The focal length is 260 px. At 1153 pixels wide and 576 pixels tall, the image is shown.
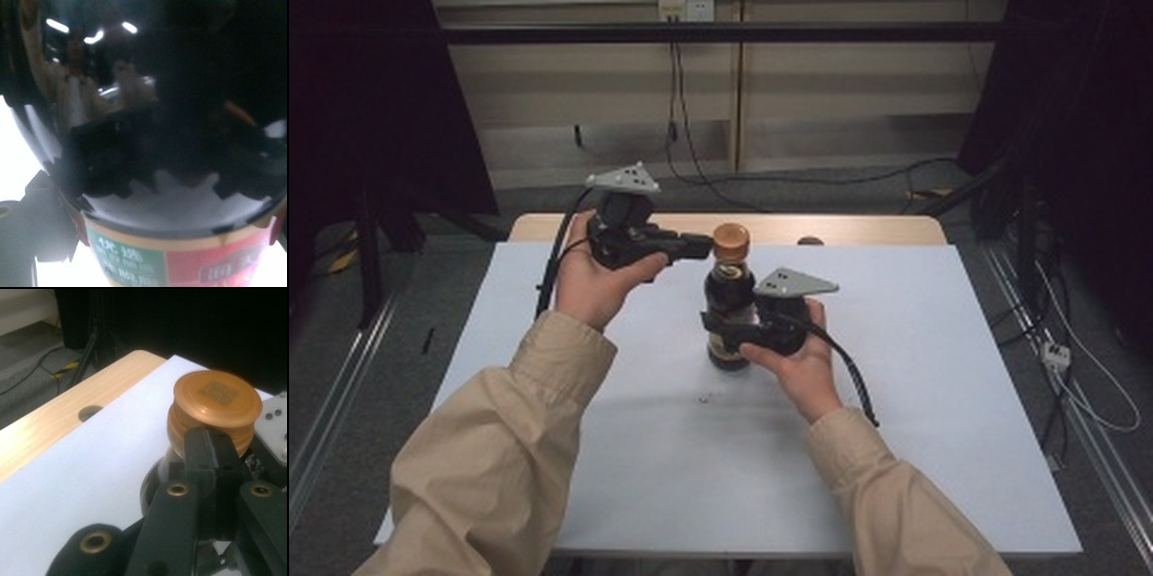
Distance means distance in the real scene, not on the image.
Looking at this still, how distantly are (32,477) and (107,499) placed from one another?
0.341ft

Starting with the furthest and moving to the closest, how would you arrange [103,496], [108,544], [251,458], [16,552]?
1. [103,496]
2. [16,552]
3. [251,458]
4. [108,544]

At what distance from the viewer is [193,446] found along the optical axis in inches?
3.69

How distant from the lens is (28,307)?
157.4cm

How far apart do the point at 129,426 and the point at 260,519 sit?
383mm

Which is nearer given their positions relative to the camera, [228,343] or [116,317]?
[228,343]

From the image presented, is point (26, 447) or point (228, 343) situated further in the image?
point (228, 343)

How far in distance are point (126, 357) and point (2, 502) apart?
1.343ft

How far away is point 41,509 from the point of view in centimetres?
33.2

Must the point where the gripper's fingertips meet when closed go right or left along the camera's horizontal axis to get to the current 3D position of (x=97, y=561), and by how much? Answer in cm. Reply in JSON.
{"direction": "left", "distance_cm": 3.4}

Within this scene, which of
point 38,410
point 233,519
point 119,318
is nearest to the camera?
point 233,519

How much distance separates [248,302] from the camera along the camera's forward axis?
0.86m

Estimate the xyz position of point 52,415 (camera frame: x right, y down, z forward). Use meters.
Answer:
(-0.157, -0.030, 0.479)

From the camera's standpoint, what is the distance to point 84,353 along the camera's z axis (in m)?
1.54

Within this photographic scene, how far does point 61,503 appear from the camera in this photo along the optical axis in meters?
0.34

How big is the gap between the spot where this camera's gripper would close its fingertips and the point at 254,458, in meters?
0.11

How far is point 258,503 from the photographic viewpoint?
6.3cm

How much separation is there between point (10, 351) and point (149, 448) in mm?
1773

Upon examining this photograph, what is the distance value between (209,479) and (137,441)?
13.35 inches

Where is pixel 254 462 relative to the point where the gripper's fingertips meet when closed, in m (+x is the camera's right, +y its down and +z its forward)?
(0.064, 0.017, 0.088)

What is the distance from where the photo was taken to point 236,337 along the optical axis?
0.96 metres

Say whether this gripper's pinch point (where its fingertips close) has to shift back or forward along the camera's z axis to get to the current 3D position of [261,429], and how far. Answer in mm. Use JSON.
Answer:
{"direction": "forward", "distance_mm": 48}

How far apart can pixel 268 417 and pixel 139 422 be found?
29.4 centimetres

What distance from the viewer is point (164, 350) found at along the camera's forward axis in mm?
1241

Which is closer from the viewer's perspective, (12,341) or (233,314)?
(233,314)

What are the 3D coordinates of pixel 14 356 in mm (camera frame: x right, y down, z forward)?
(-823, -493, 1808)

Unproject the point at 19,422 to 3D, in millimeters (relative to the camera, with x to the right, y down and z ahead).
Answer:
(-203, -17, 463)
